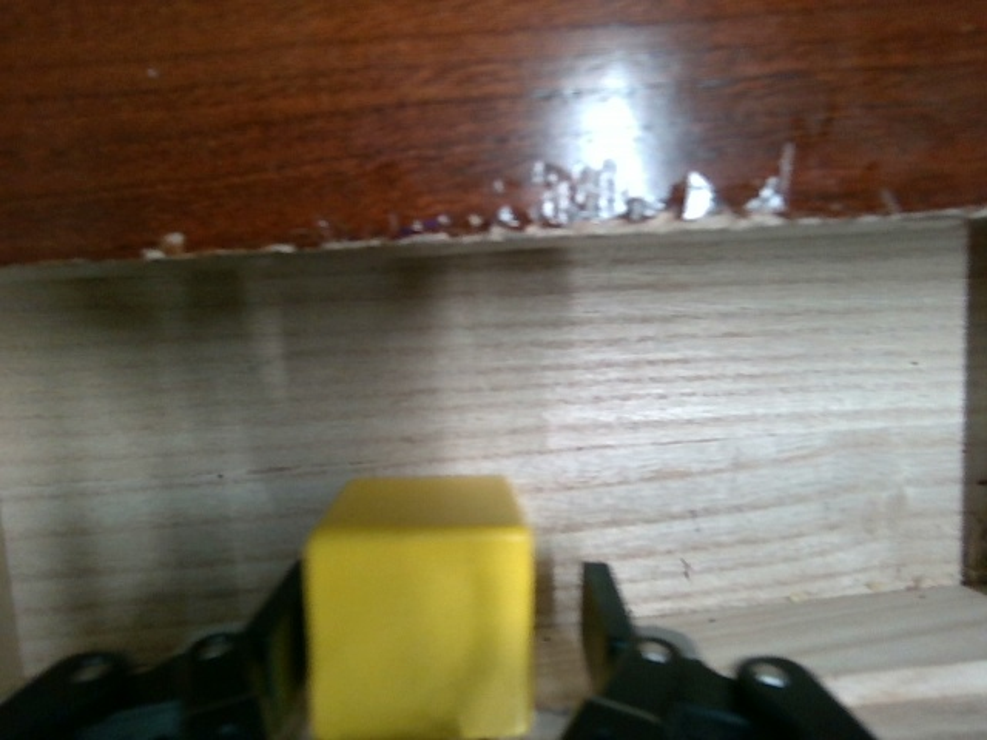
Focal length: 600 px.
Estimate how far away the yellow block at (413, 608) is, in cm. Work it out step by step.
Actual size ~ 4.9 cm
Edge pixels: (306, 610), (533, 606)
Size in pixels = sqrt((533 - 306)**2 + (610 - 606)**2) = 227 px
Distance = focal length * actual size / size in pixels = 600 * 4.9 / 227 = 13.0 cm
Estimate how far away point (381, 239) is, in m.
0.088
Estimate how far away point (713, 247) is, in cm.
18.1
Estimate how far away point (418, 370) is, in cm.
17.4
